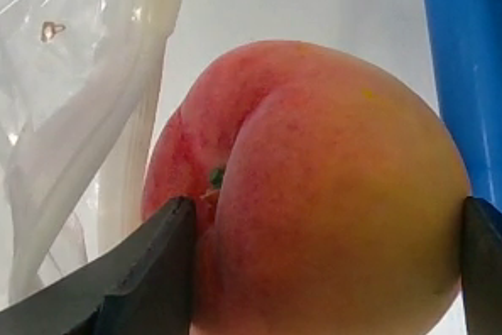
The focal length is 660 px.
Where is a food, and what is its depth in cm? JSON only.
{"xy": [328, 227], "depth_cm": 12.1}
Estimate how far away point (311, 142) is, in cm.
12.6
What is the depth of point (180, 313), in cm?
11.8
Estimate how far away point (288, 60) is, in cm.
14.4
